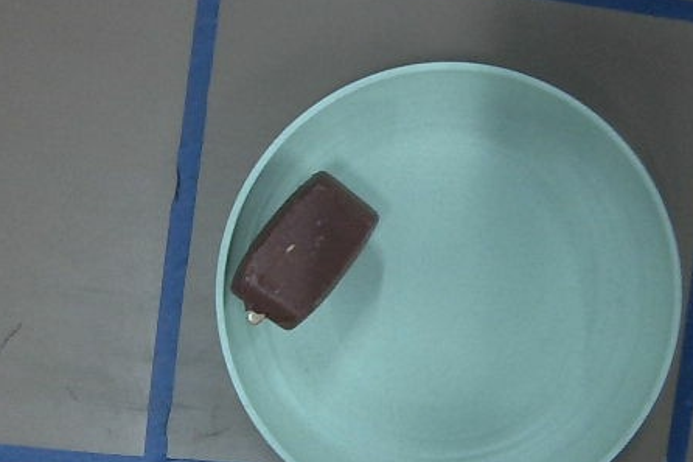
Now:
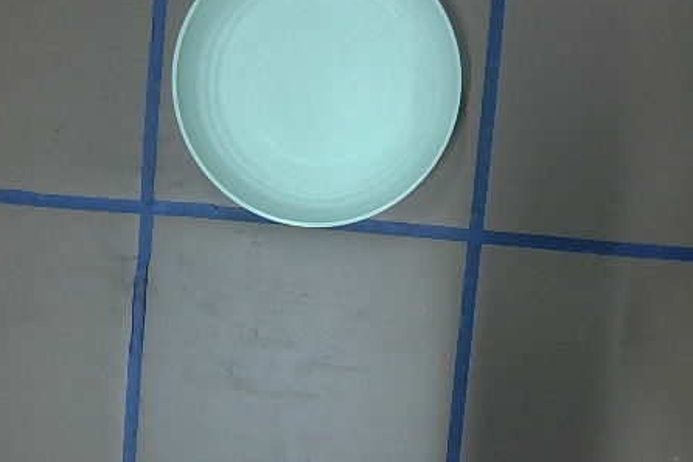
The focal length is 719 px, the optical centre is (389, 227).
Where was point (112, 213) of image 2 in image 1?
out of view
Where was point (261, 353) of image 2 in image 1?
out of view
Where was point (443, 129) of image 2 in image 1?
[642, 374]
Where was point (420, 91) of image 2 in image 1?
[598, 305]
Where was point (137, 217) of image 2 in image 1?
out of view
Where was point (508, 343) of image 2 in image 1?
out of view
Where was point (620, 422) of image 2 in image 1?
out of view
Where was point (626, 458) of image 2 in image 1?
out of view
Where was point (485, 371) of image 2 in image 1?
out of view
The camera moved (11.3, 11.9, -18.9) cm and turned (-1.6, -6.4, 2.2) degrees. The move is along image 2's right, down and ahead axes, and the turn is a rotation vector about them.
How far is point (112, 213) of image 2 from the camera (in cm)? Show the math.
In image 1: out of view, so can't triangulate
Depth by eye ~ 53.4 cm
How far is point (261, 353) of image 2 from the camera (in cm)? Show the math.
In image 1: out of view, so can't triangulate
Depth by eye ~ 53.4 cm
